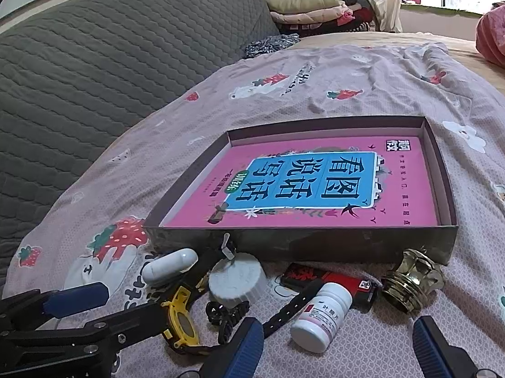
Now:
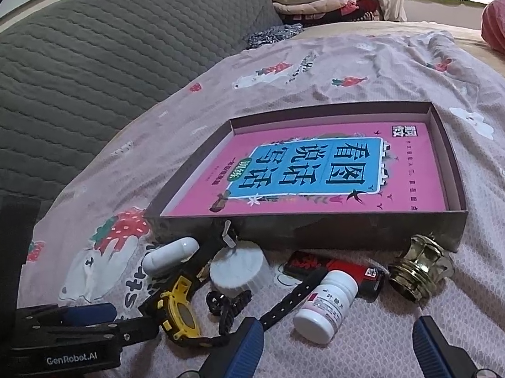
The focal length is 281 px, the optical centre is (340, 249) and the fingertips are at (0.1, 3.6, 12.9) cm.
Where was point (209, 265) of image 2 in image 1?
[207, 275]
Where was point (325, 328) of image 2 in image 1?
[321, 338]
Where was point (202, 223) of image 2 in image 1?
[200, 234]
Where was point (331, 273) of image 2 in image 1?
[326, 285]
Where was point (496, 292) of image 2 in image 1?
[485, 303]
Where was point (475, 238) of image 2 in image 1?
[465, 251]
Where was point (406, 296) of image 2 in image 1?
[399, 307]
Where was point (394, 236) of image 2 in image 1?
[387, 249]
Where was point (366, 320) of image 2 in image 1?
[360, 330]
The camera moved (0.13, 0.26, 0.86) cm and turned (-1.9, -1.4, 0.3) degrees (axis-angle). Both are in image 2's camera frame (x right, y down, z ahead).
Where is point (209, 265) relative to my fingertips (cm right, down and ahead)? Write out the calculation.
Match in image 1: (207, 275)
Lens distortion: too large to triangulate
Estimated depth ~ 22.7 cm
Right of the camera ~ -11.5 cm
Down from the camera ~ 1.4 cm
Offset = (right, down, depth) - fingertips = (-11.5, 1.4, 22.7) - (0.1, 3.6, 12.9) = (-11.6, -2.2, 9.8) cm
Between the fingers? no
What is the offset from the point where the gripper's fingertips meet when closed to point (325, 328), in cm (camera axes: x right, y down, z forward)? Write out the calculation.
Match in image 1: (321, 338)
Lens distortion: small
Corrected for the turn = (321, 338) rotated by (1.9, 1.4, -0.3) degrees = (328, 328)
Disparity in x = 328 - 325 = 3 px, too small to triangulate
Estimated depth ~ 16.5 cm
Right of the camera ~ -0.9 cm
Down from the camera ~ 4.8 cm
Offset = (right, down, depth) - fingertips = (-0.9, 4.8, 16.5) - (0.1, 3.6, 12.9) = (-1.0, 1.2, 3.6) cm
Between the fingers? no
